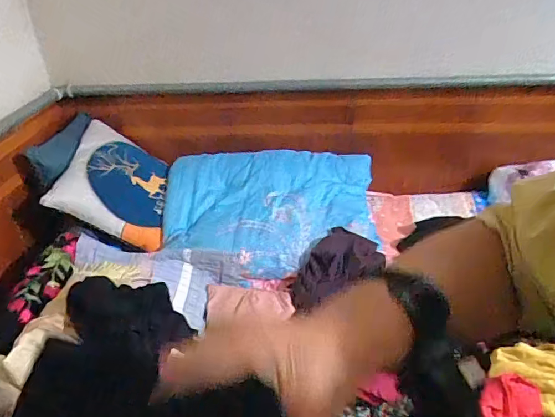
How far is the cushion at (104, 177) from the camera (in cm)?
138.2
